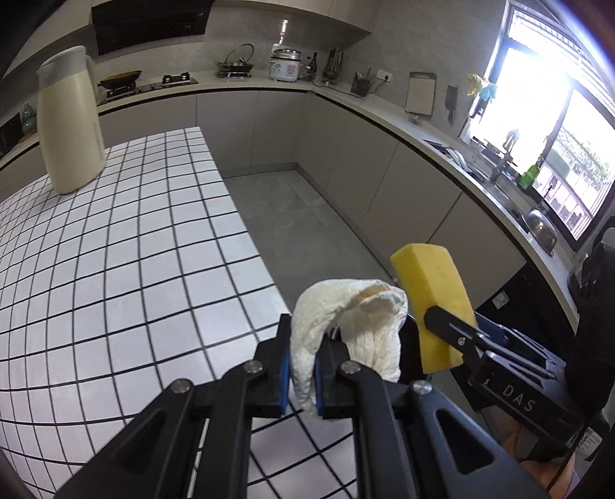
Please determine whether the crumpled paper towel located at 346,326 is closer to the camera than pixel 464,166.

Yes.

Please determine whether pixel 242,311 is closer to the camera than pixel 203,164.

Yes.

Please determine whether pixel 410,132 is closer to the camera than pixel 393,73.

Yes.

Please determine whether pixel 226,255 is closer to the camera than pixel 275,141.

Yes.

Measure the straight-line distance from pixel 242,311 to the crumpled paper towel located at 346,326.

0.130 m.

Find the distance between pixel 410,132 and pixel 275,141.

1.089 m.

